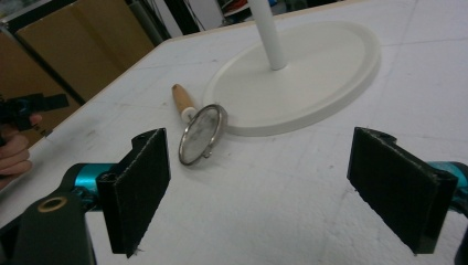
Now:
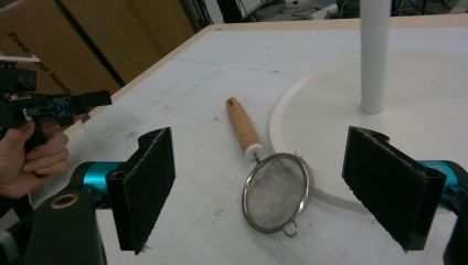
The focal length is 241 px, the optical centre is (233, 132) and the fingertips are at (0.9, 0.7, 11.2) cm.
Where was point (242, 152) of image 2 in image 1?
[181, 119]
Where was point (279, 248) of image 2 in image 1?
[205, 175]
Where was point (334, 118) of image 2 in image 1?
[252, 79]
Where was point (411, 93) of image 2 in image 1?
[306, 51]
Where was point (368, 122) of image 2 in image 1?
[275, 75]
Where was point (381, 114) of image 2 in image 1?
[284, 68]
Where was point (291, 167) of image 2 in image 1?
[215, 116]
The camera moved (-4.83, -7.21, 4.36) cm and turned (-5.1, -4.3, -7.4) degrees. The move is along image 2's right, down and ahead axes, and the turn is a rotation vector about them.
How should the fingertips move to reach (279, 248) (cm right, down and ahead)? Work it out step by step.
In image 1: (205, 175)
Lens distortion: small
With the camera's turn undone = (205, 175) rotated by (5.1, 4.3, 7.4) degrees = (220, 150)
Disparity in y = 150 − 248 = -98 px
Pixels from centre = 150 − 132 = 18 px
Depth = (focal length × move down − pixels from centre × move ahead) ÷ disparity = (241 × (-7.21) − 18 × 4.36) ÷ (-98) = (-1737.61 − 78.48) ÷ (-98) = -1816.09 ÷ (-98) = 18.5 cm
Right of the camera ≈ 3.6 cm
Down from the camera ≈ 9.1 cm
From the fingertips = (right, down, depth) − fingertips = (3.6, 9.1, 18.5) − (0.9, 0.7, 11.2) = (2.7, 8.4, 7.3) cm
Between the fingers? no
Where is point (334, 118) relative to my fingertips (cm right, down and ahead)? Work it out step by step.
In image 1: (252, 79)
Lens distortion: small
With the camera's turn undone = (252, 79) rotated by (5.1, 4.3, 7.4) degrees = (279, 60)
Disparity in y = 60 − 118 = -58 px
Pixels from centre = 60 − 132 = -72 px
Depth = (focal length × move down − pixels from centre × move ahead) ÷ disparity = (241 × (-7.21) − (-72) × 4.36) ÷ (-58) = (-1737.61 − (-313.92)) ÷ (-58) = -1423.69 ÷ (-58) = 24.5 cm
Right of the camera ≈ 10.4 cm
Down from the camera ≈ -1.4 cm
From the fingertips = (right, down, depth) − fingertips = (10.4, -1.4, 24.5) − (0.9, 0.7, 11.2) = (9.5, -2.1, 13.3) cm
Between the fingers? no
